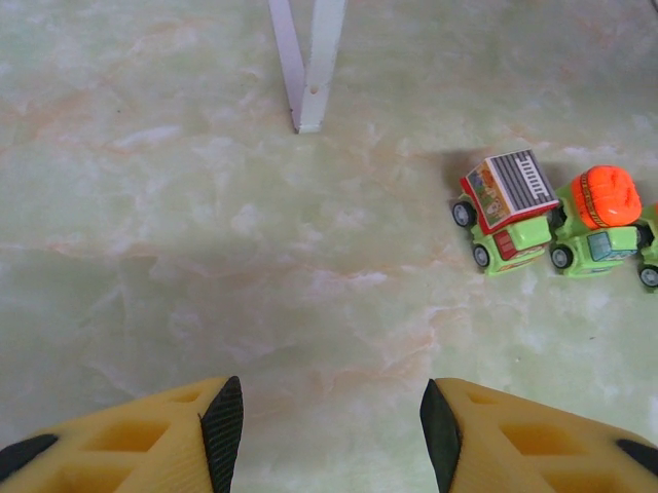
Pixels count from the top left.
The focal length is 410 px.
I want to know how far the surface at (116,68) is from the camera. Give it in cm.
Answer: 20 centimetres.
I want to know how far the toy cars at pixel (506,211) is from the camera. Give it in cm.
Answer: 17 centimetres.
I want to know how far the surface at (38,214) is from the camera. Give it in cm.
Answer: 17 centimetres.
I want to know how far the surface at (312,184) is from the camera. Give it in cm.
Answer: 20 centimetres.
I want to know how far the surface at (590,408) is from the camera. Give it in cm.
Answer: 19 centimetres.
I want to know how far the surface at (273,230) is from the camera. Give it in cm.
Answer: 19 centimetres.
